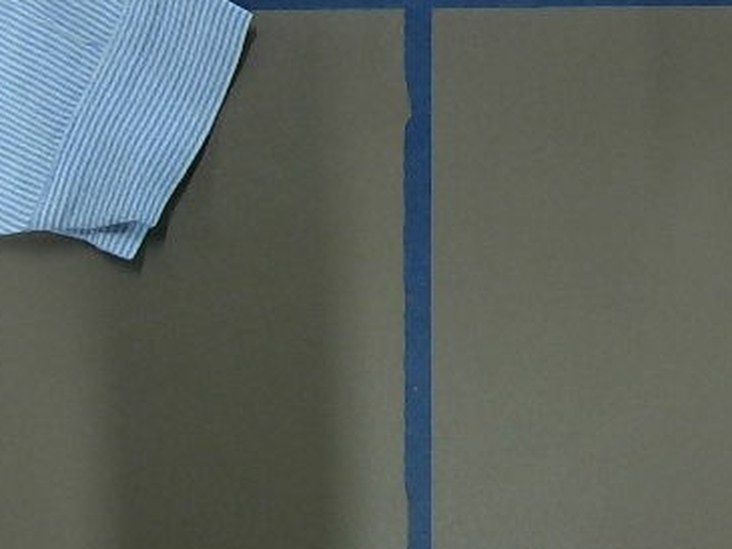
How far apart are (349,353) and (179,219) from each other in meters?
0.08

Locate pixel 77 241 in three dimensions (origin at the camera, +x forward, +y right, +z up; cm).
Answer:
(35.0, -10.5, 1.2)

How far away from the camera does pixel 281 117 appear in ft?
1.10

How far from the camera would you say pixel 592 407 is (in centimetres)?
33.2

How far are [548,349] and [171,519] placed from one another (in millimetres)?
153

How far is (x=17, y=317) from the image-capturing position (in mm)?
355

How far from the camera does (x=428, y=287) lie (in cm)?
33.5

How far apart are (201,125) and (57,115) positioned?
0.05 m

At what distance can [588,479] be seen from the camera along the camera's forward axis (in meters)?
0.34

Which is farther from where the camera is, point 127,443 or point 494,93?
point 127,443

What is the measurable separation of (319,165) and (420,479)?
4.75 inches

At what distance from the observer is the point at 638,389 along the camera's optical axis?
1.081 ft

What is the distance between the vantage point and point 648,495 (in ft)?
1.09

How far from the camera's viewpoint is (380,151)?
13.09 inches

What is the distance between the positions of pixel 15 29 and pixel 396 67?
0.14m

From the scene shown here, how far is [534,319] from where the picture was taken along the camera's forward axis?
332 mm

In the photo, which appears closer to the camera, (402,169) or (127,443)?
(402,169)

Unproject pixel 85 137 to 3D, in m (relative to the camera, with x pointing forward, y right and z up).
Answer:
(0.334, -0.098, 0.048)

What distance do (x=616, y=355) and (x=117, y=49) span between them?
209 mm

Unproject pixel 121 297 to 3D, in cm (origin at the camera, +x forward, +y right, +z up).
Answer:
(34.9, -8.9, -0.8)

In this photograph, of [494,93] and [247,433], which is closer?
[494,93]
